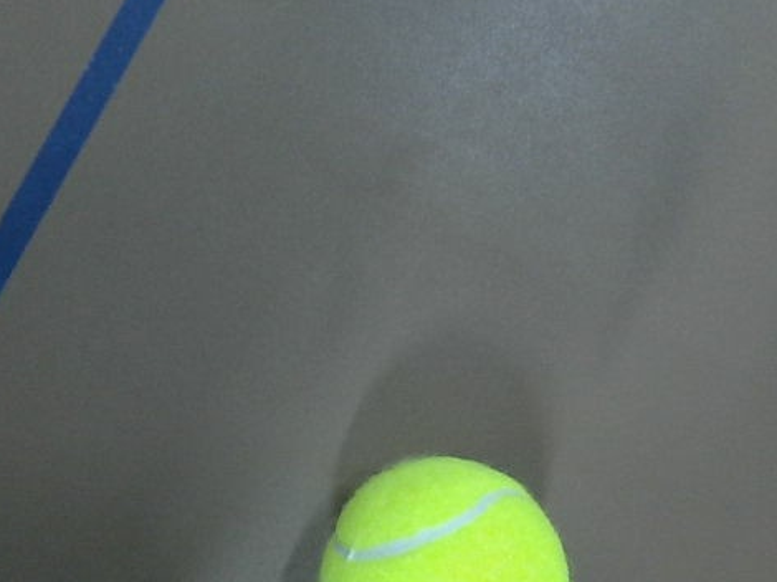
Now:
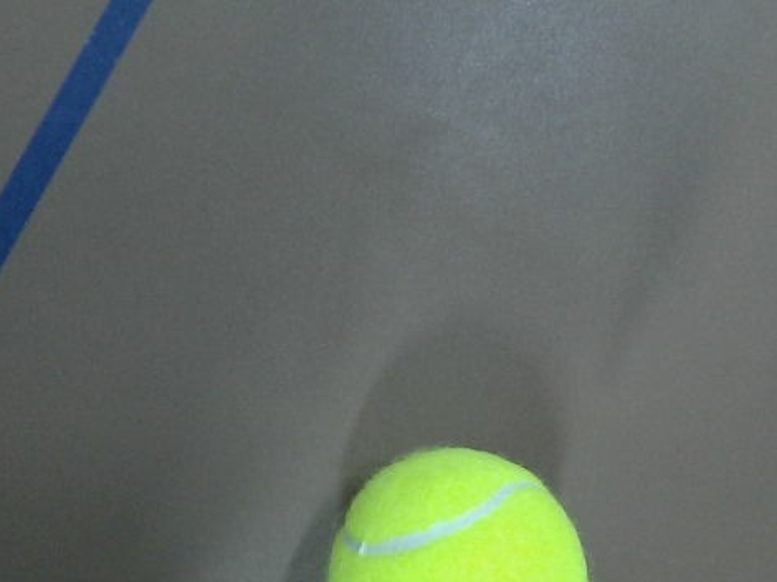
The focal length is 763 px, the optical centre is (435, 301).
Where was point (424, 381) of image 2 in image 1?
[414, 385]
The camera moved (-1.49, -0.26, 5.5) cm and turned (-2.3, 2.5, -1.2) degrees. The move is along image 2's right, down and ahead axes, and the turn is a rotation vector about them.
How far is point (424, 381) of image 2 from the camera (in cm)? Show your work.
In image 1: (414, 385)
Lens distortion: small
Corrected for the turn = (414, 385) rotated by (2.3, -2.5, 1.2) degrees = (379, 353)
Parallax in x = 379 - 424 = -45 px
Pixels from centre = 379 - 435 = -56 px
Depth = (focal length * move right - pixels from centre * move ahead) / parallax = (763 * (-1.49) - (-56) * 5.5) / (-45) = (-1136.87 - (-308)) / (-45) = -828.87 / (-45) = 18.4 cm
